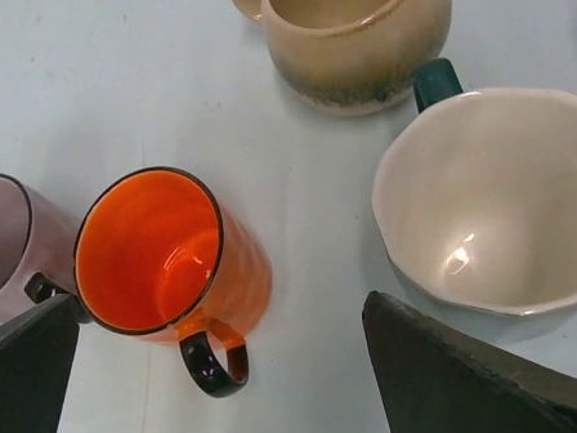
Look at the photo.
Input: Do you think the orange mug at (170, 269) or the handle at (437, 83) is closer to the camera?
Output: the handle
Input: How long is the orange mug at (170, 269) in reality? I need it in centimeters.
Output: 11.3 cm
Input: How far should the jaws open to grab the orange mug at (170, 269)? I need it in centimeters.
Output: 7.1 cm
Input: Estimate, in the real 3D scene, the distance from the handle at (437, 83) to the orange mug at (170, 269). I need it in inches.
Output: 7.6 in
